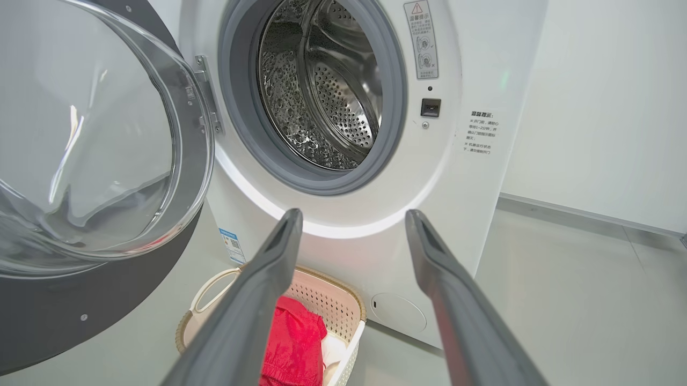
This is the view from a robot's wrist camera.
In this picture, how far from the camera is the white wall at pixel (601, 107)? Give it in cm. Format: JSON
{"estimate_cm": 64.0}
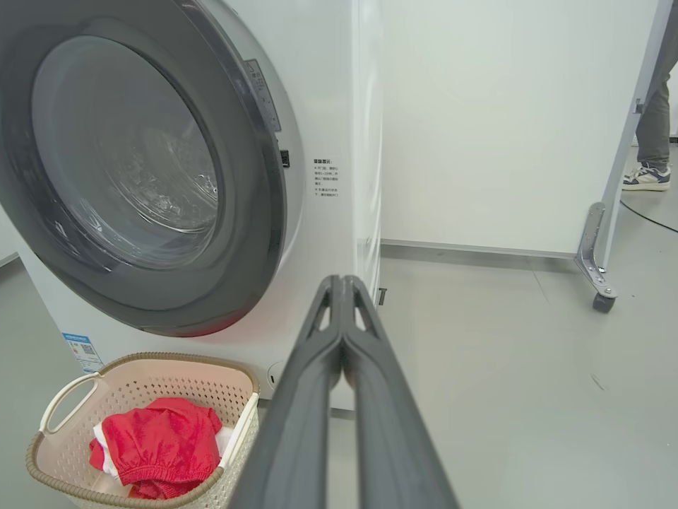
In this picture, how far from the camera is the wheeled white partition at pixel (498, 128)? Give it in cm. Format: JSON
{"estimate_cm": 89.4}
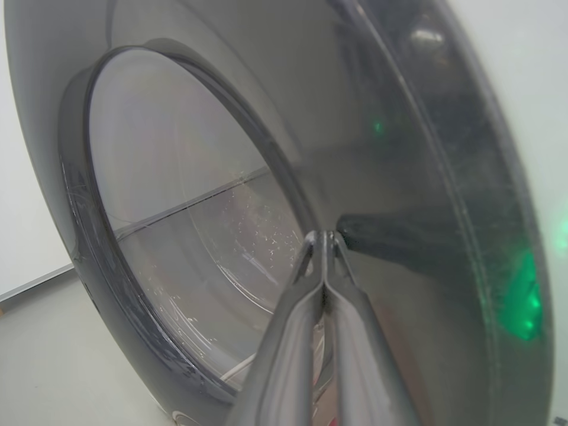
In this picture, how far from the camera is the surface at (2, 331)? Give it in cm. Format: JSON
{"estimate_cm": 81.7}
